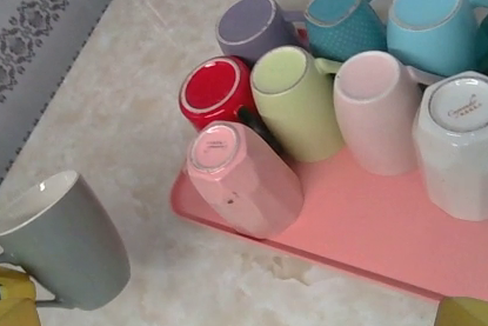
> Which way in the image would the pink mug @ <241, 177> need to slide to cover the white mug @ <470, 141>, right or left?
right
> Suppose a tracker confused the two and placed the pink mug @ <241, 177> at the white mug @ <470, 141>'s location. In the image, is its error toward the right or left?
right
